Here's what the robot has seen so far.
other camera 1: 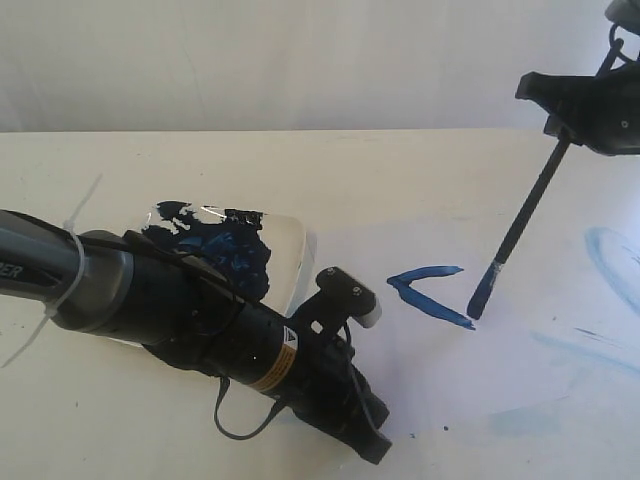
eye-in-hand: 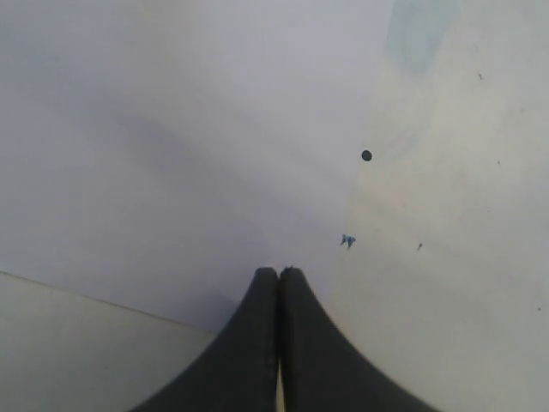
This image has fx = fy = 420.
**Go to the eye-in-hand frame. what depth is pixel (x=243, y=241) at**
12.6 centimeters

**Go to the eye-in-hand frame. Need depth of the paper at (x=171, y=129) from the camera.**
12.9 centimeters

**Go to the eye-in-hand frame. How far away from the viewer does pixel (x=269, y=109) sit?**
14.1 centimeters

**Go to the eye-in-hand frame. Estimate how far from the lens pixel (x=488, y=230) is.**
15.5 centimeters

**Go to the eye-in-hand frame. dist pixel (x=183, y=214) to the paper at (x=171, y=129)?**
2.7 centimeters

